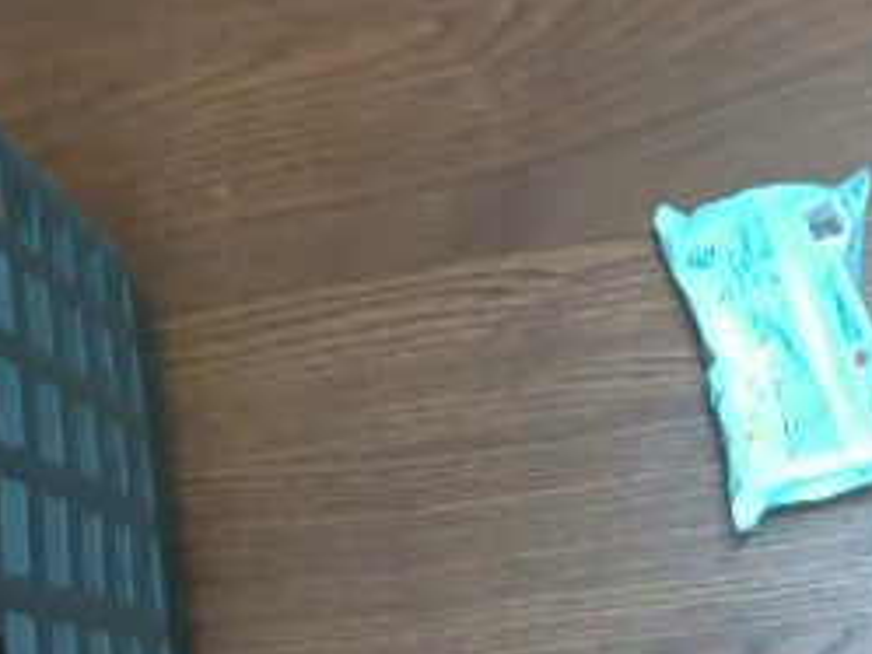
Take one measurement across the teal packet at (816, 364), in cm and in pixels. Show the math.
Physical size: about 11.8 cm
Edges: (770, 187), (850, 491)
Apparent size = sqrt((850 - 770)^2 + (491 - 187)^2) = 314 px
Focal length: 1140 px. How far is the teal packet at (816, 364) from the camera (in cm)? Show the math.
Distance from the camera = focal length * physical size / apparent size = 1140 * 11.8 / 314 = 42.8 cm
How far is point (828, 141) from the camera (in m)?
0.461
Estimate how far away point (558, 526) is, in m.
0.422
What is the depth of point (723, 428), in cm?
42.5
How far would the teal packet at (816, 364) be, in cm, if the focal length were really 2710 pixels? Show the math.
Distance from the camera = focal length * physical size / apparent size = 2710 * 11.8 / 314 = 101.8 cm
